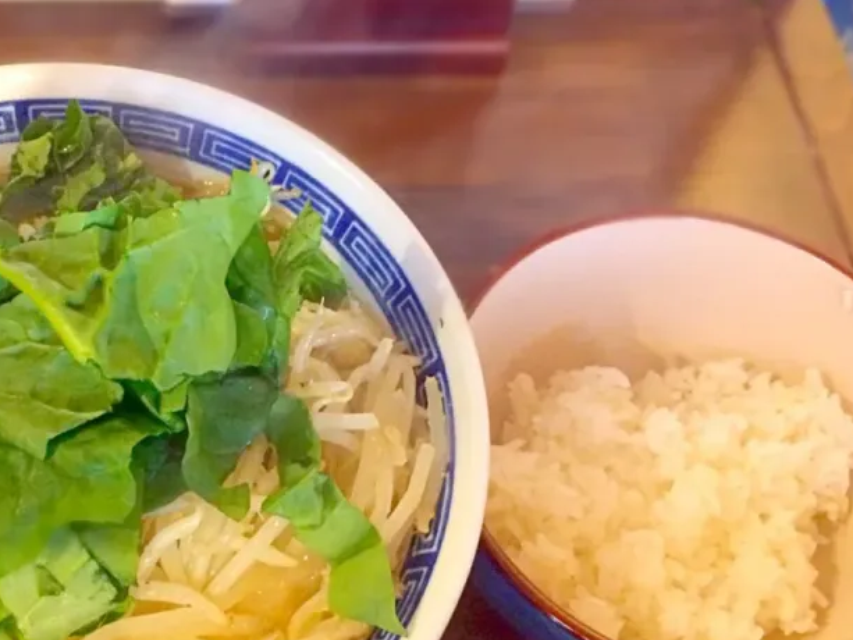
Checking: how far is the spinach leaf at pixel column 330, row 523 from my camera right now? 40.9 cm
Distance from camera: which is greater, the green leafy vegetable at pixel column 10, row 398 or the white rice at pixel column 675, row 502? The white rice
